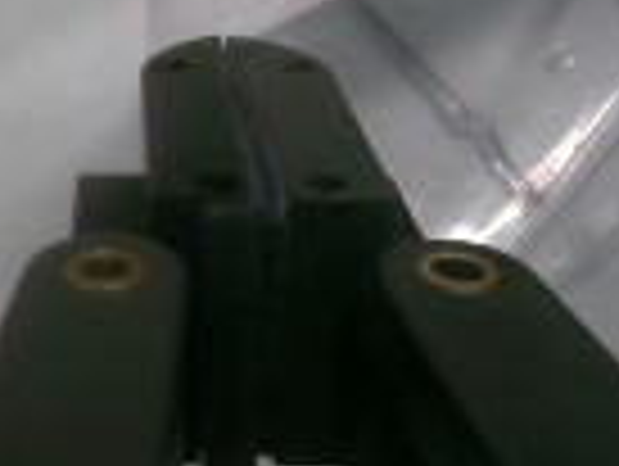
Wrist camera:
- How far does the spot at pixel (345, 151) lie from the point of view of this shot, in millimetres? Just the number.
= 98
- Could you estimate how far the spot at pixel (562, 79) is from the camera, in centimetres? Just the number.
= 16.6
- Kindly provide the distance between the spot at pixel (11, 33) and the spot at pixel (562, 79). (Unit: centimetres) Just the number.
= 8.9
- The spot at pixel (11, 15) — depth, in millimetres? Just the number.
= 154
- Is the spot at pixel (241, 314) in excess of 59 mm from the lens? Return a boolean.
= True
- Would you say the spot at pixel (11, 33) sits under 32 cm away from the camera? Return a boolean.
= True
